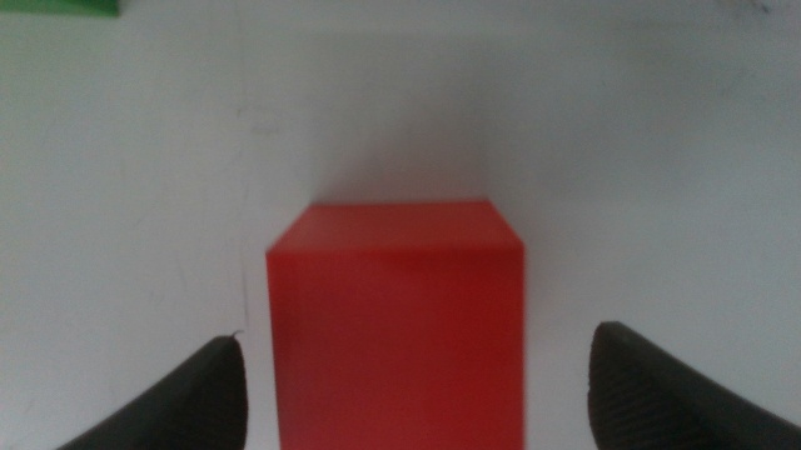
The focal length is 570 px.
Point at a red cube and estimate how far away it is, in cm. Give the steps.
Location: (394, 326)
Edges: (272, 325), (523, 325)
Span in the image = 523 − 272 = 251 px
Real span ≈ 5.4 cm
Depth = focal length × real span / span in the image = 570 × 5.4 / 251 = 12.3 cm
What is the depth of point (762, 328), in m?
0.159
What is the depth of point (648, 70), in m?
0.144
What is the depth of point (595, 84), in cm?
14.5
